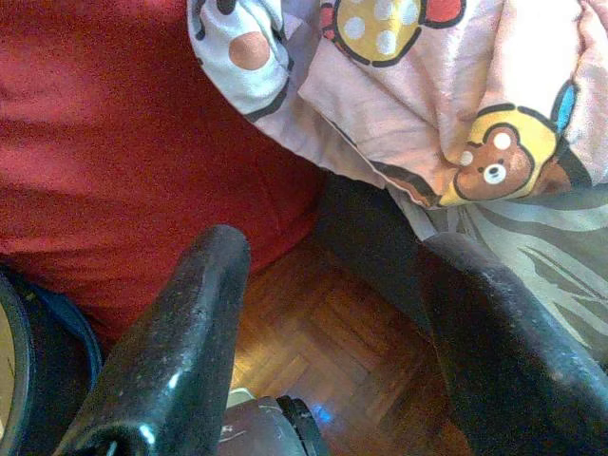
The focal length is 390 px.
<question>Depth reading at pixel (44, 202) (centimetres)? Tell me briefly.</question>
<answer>Seen from the camera, pixel (44, 202) lies at a depth of 29.1 centimetres.</answer>
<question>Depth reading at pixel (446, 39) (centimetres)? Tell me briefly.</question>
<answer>Seen from the camera, pixel (446, 39) lies at a depth of 23.0 centimetres.</answer>
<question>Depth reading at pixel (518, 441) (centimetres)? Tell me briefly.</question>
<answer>Seen from the camera, pixel (518, 441) lies at a depth of 6.0 centimetres.</answer>
